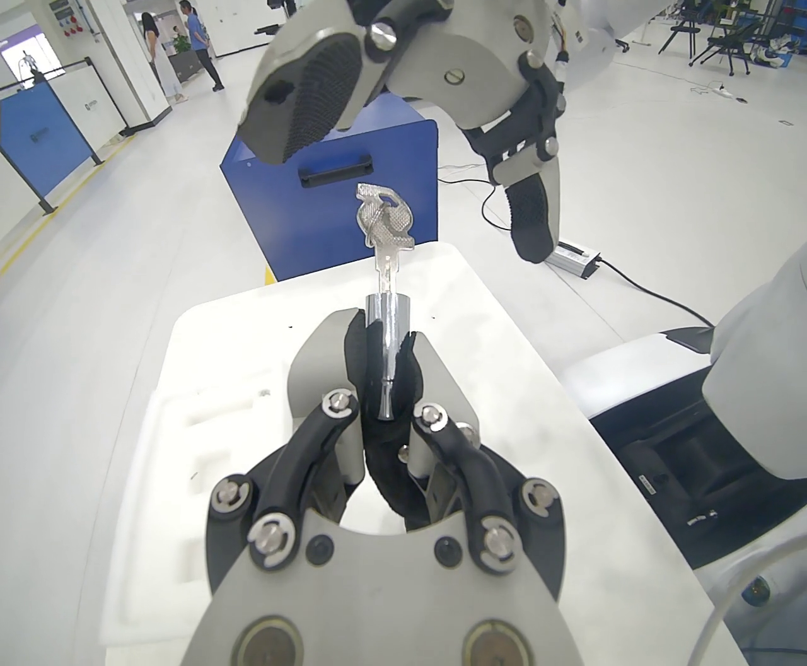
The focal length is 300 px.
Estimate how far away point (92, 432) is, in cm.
114.9
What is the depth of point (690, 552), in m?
0.460
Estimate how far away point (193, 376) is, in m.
0.500
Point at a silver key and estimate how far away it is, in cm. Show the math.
Position in the image: (385, 216)
Opposite edges: (365, 238), (411, 236)
Span in pixels = sqrt((411 - 365)^2 + (238 - 236)^2) = 46 px
Actual span: about 2.1 cm
Distance = focal length * actual span / span in pixels = 300 * 2.1 / 46 = 13.7 cm
